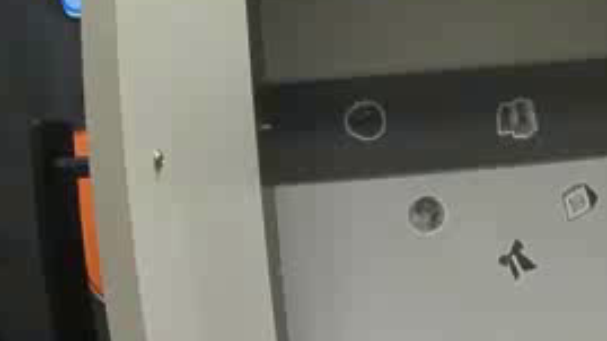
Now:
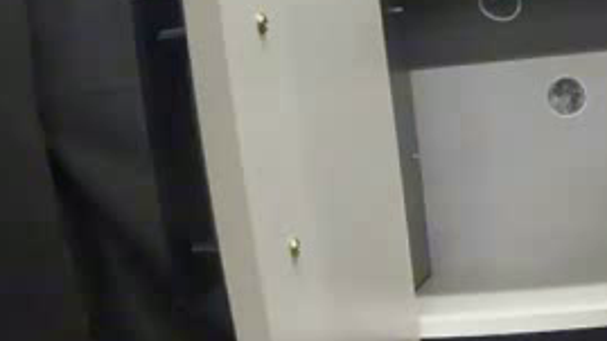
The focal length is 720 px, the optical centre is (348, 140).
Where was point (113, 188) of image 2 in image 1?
out of view
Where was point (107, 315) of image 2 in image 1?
out of view
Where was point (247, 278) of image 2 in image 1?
out of view
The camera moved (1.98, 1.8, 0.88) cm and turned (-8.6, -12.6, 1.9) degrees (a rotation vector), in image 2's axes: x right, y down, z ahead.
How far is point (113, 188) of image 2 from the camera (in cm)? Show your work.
Match in image 1: out of view, so can't triangulate
Estimated depth ~ 83.0 cm
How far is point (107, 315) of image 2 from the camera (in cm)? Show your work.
Match in image 1: out of view, so can't triangulate
Estimated depth ~ 85.4 cm
